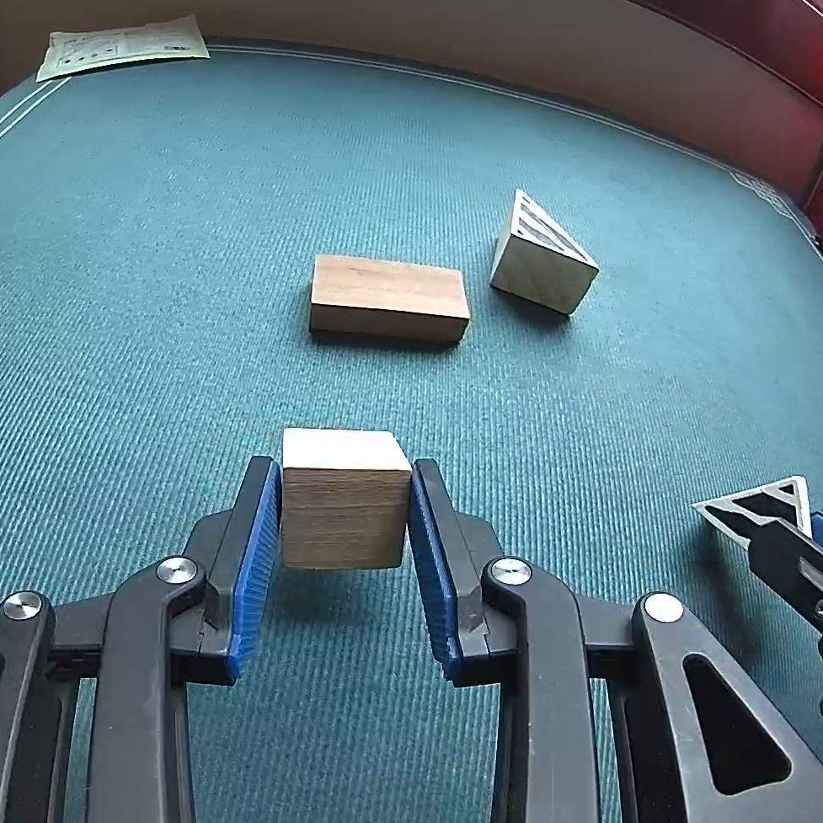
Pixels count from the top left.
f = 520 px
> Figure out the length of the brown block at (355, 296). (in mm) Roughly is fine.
59
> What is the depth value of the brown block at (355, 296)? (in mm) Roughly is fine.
187
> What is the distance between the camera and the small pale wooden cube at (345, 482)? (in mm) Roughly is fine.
113
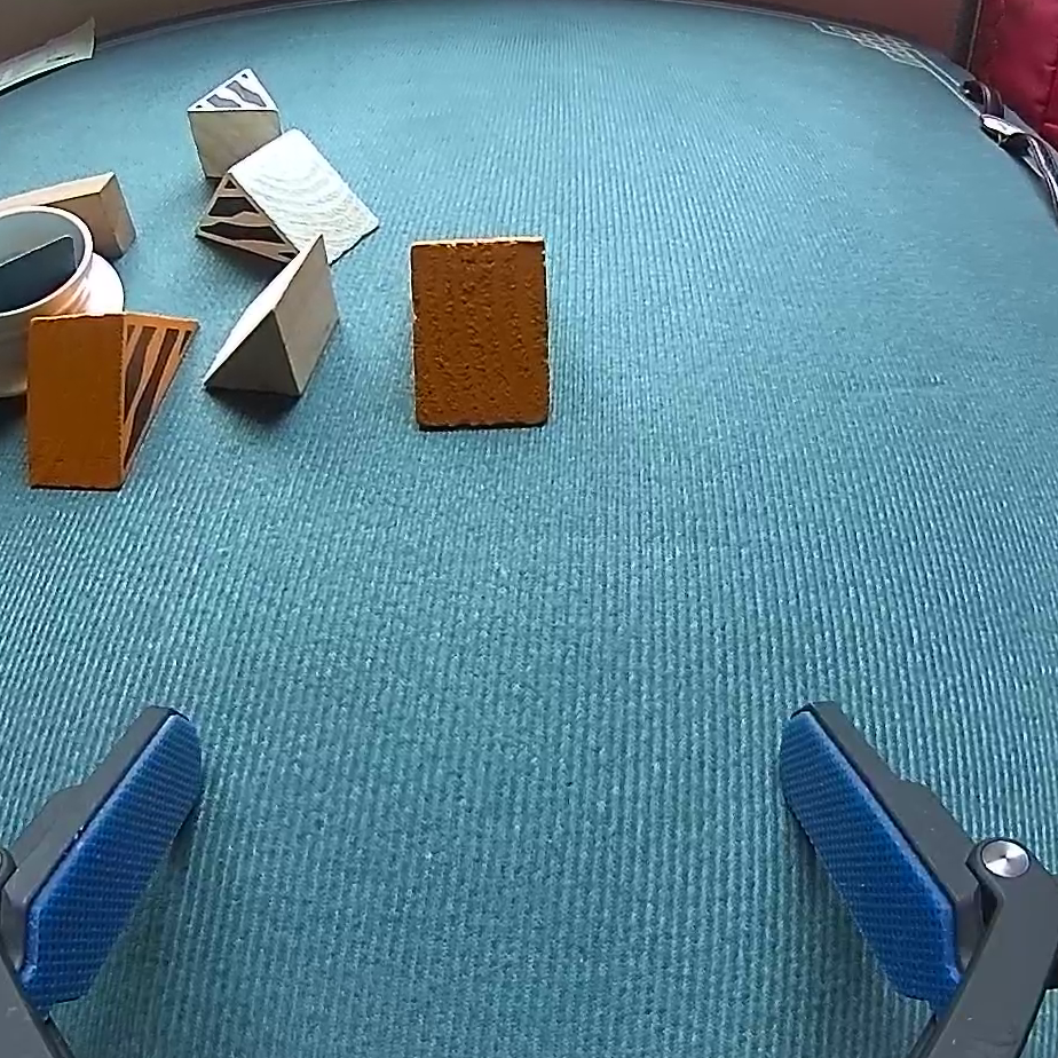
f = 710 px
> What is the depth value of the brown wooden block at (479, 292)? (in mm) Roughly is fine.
148
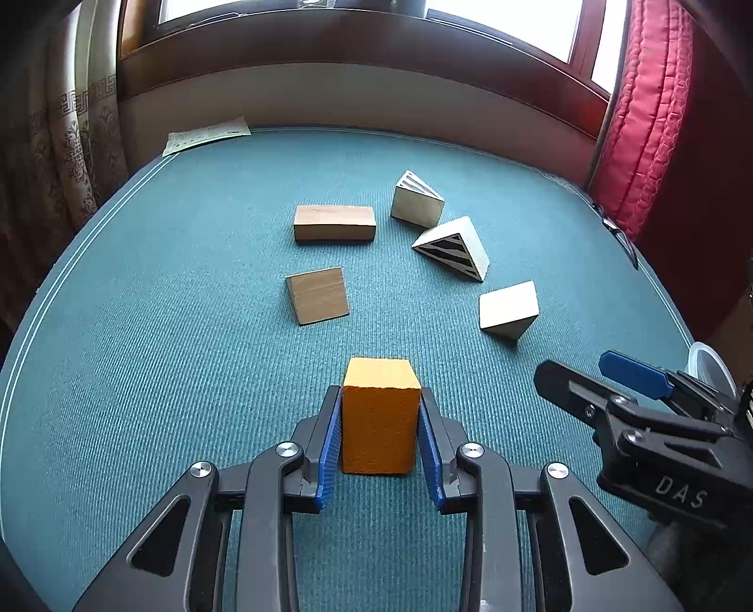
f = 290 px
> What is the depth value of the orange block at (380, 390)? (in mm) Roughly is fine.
106
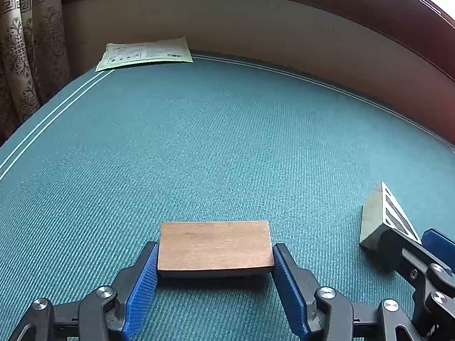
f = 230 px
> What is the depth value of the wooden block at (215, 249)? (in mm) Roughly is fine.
113
